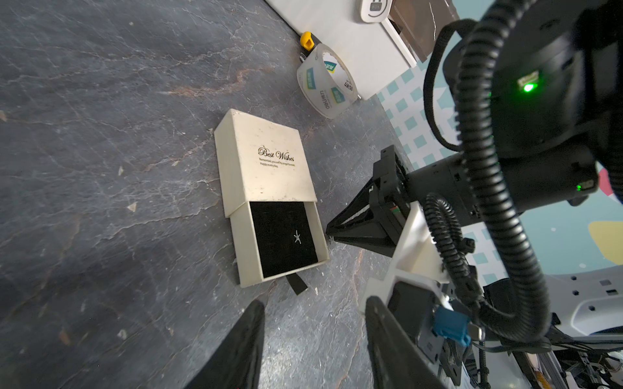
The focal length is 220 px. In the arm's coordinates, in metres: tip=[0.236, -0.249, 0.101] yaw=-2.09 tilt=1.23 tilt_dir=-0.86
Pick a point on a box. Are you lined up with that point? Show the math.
Box: pixel (267, 187)
Where the gripper would land, going straight down: (225, 328)
Error right in the image ≈ -0.004 m
Error up in the image ≈ 0.090 m
Image right, in the arm's axes = (cos(yaw), sin(yaw)) = (cos(-2.09), sin(-2.09)) = (-0.496, -0.868)
Image up, in the arm's axes = (-sin(yaw), cos(yaw)) = (0.868, -0.496)
Move = error right · image right + error up · image up = -0.004 · (-0.496, -0.868) + 0.090 · (0.868, -0.496) = (0.080, -0.041) m
Target = tip + move = (0.236, -0.249) + (0.080, -0.041) = (0.316, -0.290) m
Length of the move = √(0.080² + (-0.041)²) = 0.090 m
Lined up (within 0.02 m)? 0.090 ≥ 0.02, so no
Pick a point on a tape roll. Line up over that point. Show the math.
Tape roll: pixel (325, 80)
Where the gripper would land, going straight down: (225, 328)
Error right in the image ≈ 0.063 m
Error up in the image ≈ 0.307 m
Image right, in the arm's axes = (cos(yaw), sin(yaw)) = (cos(-2.09), sin(-2.09)) = (-0.496, -0.868)
Image up, in the arm's axes = (-sin(yaw), cos(yaw)) = (0.868, -0.496)
Move = error right · image right + error up · image up = 0.063 · (-0.496, -0.868) + 0.307 · (0.868, -0.496) = (0.235, -0.207) m
Target = tip + move = (0.236, -0.249) + (0.235, -0.207) = (0.471, -0.456) m
Length of the move = √(0.235² + (-0.207)²) = 0.313 m
Lined up to begin with (within 0.02 m)? 0.313 ≥ 0.02, so no
